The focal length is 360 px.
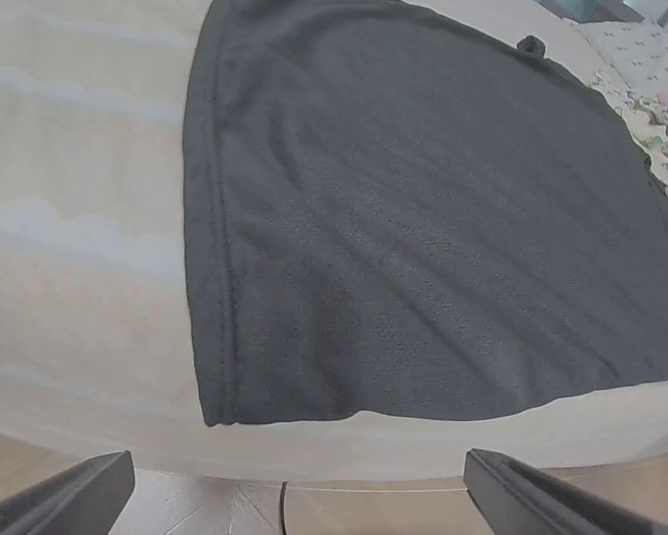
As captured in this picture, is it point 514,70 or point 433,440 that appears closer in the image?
point 433,440

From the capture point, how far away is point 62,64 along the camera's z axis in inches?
5.94

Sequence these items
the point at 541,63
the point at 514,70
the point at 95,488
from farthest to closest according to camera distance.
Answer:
1. the point at 541,63
2. the point at 514,70
3. the point at 95,488

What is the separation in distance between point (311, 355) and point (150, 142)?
114mm

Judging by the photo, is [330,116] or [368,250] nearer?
[368,250]

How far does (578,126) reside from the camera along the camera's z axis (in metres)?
0.368

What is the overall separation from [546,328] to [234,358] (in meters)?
0.149

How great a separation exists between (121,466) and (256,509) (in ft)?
1.467

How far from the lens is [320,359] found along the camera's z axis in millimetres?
125

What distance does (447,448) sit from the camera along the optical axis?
0.192 metres

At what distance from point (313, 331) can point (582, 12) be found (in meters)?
2.254

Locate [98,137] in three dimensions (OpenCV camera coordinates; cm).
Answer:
(-10.2, -5.8, 13.4)

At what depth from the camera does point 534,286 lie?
0.177 m

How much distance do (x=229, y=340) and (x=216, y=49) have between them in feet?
0.558

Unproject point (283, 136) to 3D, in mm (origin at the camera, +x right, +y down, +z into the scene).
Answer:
(-23, -61, 162)

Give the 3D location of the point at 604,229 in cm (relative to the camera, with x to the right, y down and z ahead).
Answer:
(21.4, -3.1, 25.2)

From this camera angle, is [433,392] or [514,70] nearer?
[433,392]

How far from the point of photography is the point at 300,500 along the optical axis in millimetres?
455

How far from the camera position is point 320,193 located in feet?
0.497

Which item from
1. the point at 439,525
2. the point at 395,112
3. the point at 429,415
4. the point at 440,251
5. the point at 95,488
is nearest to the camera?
the point at 95,488

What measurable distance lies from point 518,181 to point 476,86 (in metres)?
0.124

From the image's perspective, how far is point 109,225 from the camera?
118 mm

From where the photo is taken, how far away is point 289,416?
12.8cm
